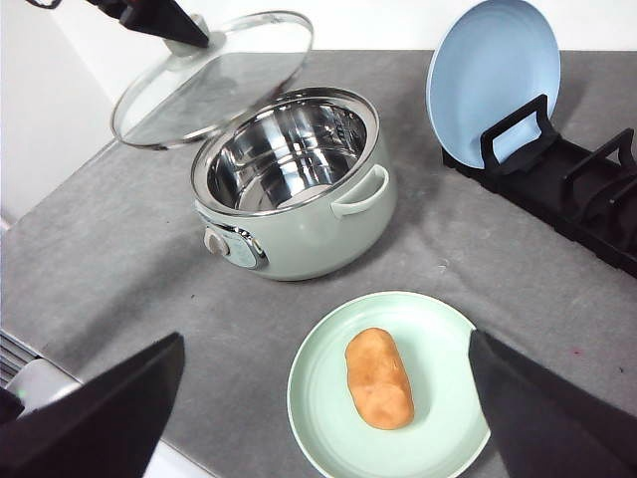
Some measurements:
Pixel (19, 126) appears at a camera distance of 138.2 cm.
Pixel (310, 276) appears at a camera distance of 54.0 cm.
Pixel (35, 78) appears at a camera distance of 138.0 cm.
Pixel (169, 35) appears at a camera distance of 47.3 cm.
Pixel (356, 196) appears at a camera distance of 48.1 cm.
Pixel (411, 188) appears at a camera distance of 62.6 cm.
